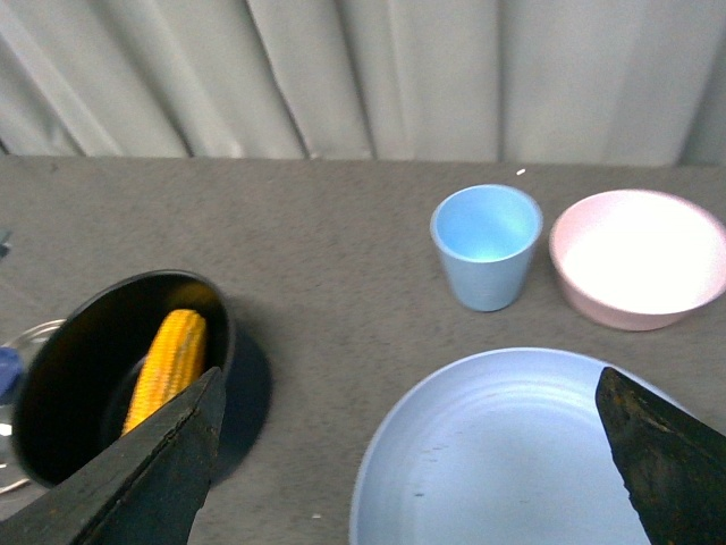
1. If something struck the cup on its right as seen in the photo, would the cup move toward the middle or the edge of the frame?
the middle
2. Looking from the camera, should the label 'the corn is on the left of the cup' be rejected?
no
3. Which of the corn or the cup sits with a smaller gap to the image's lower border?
the corn
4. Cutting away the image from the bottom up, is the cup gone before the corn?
no
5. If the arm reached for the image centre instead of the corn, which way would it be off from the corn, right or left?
right
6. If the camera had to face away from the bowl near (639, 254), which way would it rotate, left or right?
left
